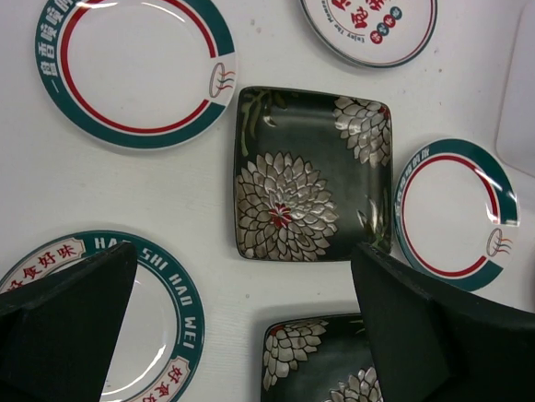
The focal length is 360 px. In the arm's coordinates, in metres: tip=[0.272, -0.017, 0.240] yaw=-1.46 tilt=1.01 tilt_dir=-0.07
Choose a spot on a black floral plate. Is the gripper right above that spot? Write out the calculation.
Black floral plate: pixel (312, 163)
Spot straight below the gripper: (190, 249)
Offset right in the picture ~ 0.135 m
Offset up in the picture ~ 0.096 m
Picture right, in the arm's axes = (cos(yaw), sin(yaw)) = (cos(-1.46), sin(-1.46)) = (0.111, -0.994)
Picture up, in the arm's axes = (-sin(yaw), cos(yaw)) = (0.994, 0.111)
Move = offset right * picture right + offset up * picture up = 0.135 * (0.111, -0.994) + 0.096 * (0.994, 0.111) = (0.110, -0.124) m
Goal = tip + move = (0.272, -0.017) + (0.110, -0.124) = (0.382, -0.141) m
Length of the move = sqrt(0.110**2 + (-0.124)**2) = 0.166 m
Lined up (within 0.02 m)? 0.166 >= 0.02, so no
